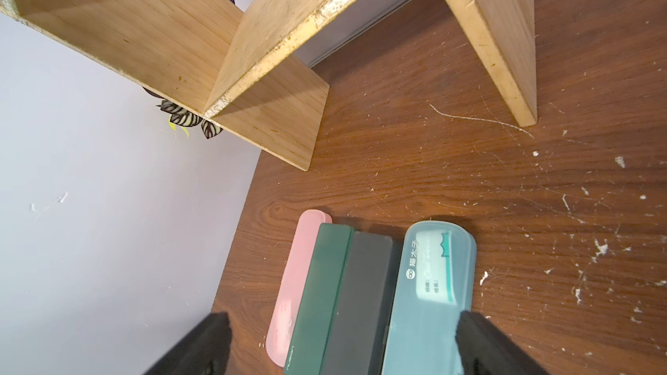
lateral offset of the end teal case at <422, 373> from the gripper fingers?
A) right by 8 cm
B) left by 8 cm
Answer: A)
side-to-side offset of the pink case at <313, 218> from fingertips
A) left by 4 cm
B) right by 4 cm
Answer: A)
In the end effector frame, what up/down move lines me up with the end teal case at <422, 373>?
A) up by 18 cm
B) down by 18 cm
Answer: B)
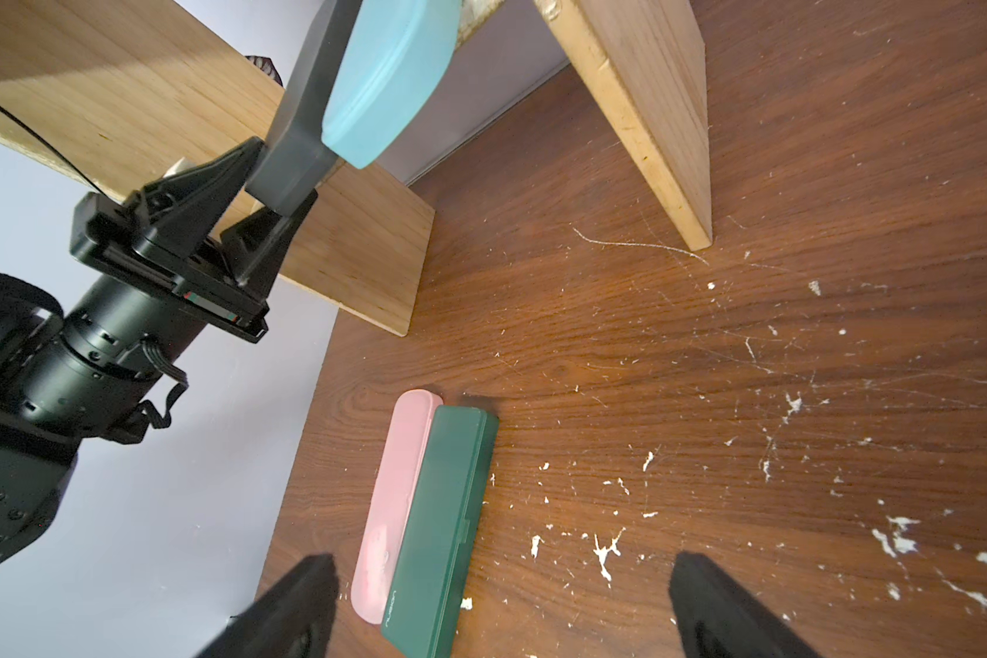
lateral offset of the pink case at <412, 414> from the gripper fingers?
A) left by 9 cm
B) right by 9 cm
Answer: A)
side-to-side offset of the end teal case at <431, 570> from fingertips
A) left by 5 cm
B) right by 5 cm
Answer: A)
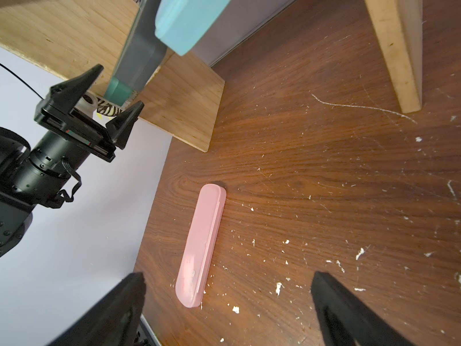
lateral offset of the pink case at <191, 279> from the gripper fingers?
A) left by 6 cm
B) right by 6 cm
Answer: A)
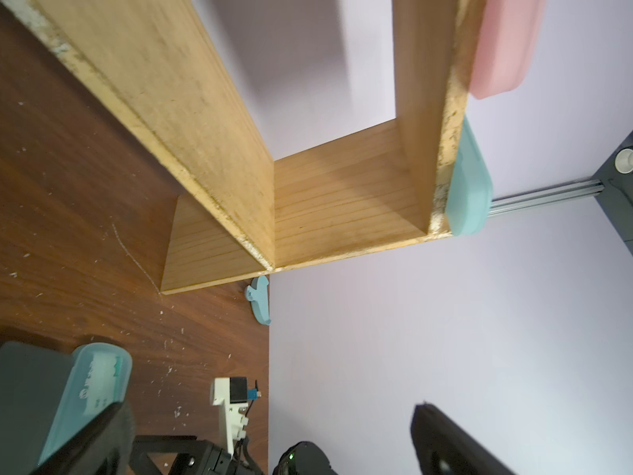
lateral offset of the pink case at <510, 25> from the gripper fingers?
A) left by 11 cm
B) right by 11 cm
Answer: B)
